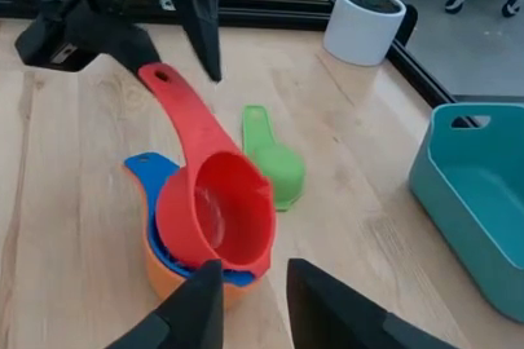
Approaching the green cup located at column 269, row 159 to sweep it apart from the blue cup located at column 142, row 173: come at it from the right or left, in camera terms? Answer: left
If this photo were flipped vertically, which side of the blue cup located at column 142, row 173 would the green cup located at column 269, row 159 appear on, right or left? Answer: right
